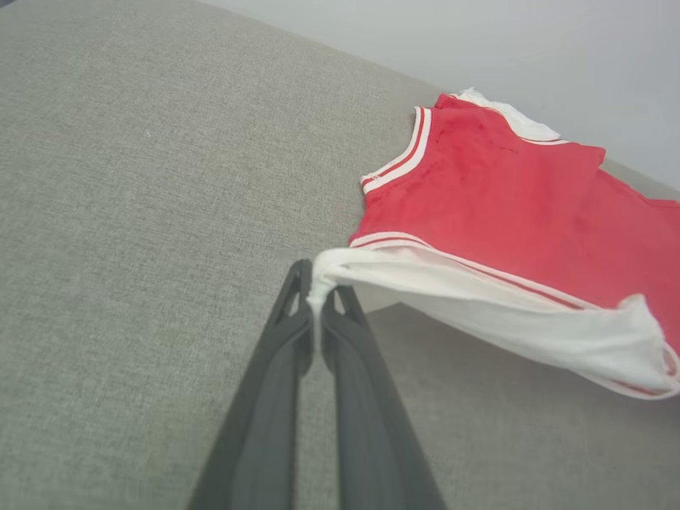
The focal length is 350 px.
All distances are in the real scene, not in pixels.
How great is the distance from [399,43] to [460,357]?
1.743 ft

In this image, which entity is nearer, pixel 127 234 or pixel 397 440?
pixel 397 440

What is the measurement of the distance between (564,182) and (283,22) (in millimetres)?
490

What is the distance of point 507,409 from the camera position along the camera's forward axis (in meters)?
0.21

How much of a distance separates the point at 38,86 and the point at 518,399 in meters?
0.39

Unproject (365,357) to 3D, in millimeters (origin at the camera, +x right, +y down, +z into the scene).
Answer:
(5, 21, 72)

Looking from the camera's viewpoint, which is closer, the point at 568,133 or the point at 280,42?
the point at 280,42

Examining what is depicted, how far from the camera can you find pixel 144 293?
6.89 inches

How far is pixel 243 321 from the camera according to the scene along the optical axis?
182mm

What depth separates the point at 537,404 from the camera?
0.699 feet

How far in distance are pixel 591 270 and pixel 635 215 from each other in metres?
0.12

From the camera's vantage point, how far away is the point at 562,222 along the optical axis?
0.969 feet

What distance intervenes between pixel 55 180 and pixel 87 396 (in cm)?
12.9

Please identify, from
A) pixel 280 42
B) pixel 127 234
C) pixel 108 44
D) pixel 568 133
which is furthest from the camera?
pixel 568 133

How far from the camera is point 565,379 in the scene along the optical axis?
227mm

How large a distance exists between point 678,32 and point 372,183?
2.001ft

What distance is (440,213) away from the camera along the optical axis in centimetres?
26.0

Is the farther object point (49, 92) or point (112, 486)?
point (49, 92)

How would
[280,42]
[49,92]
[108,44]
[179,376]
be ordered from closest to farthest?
[179,376] → [49,92] → [108,44] → [280,42]

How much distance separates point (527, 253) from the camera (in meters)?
0.27

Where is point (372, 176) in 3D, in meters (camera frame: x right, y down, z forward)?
(0.025, -0.061, 0.266)

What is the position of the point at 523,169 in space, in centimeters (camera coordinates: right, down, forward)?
(16.8, -7.9, 31.6)

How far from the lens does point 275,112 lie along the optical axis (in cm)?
28.2
